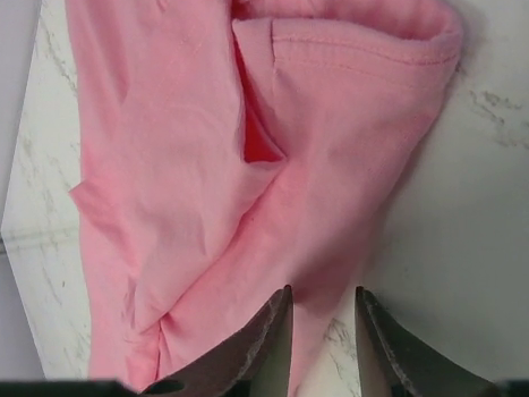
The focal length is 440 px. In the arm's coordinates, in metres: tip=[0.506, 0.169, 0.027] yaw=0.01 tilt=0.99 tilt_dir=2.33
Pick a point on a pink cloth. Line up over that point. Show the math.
Pink cloth: at (259, 100)
Where the gripper would land: (340, 294)
Gap right in the image ≈ -0.023 m
Gap up in the image ≈ 0.065 m
Image right, in the arm's axes = (cos(yaw), sin(yaw)) = (cos(0.01), sin(0.01)) = (1.000, 0.010)
Image up, in the arm's axes = (-sin(yaw), cos(yaw)) = (-0.010, 1.000)
Move = gap right × image right + gap up × image up = -0.023 × (1.000, 0.010) + 0.065 × (-0.010, 1.000) = (-0.024, 0.065) m
Target = tip + move = (0.506, 0.169) + (-0.024, 0.065) = (0.482, 0.234) m
Distance to move = √((-0.024)² + 0.065²) = 0.069 m
Lined up already (within 0.02 m)? 0.069 ≥ 0.02, so no
